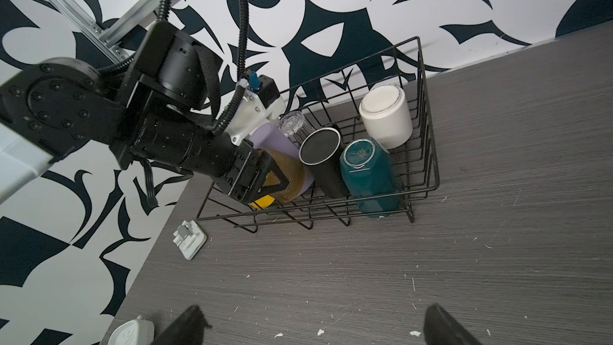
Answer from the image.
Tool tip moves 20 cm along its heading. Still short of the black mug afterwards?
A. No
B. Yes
B.
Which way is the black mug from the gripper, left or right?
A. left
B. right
B.
